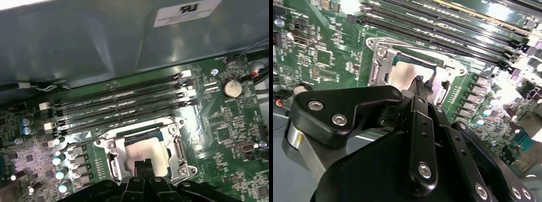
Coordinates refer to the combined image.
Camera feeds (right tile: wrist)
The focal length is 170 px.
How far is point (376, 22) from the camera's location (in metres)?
0.147

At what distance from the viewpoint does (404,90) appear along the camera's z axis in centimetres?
13.5

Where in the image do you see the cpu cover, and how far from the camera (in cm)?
(378, 69), 16.8 cm

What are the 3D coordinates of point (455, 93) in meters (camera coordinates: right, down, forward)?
(0.053, -0.008, 0.182)

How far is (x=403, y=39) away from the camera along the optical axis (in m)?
0.155

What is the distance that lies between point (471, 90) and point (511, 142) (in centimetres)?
10.0

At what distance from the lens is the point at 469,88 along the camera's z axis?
17.8cm

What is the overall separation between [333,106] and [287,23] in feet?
0.448

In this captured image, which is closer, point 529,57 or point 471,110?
point 529,57

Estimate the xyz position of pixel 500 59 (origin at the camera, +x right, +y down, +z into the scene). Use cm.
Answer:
(8.8, -3.9, 15.7)

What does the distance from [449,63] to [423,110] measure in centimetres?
7.6

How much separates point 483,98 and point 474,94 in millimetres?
15

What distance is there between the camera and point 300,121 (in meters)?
0.068

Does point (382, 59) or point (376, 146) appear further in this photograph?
point (382, 59)

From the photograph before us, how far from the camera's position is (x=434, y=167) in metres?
0.066

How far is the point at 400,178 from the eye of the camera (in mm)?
63

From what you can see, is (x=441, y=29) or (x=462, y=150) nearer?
(x=462, y=150)

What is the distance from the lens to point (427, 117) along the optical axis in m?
0.099
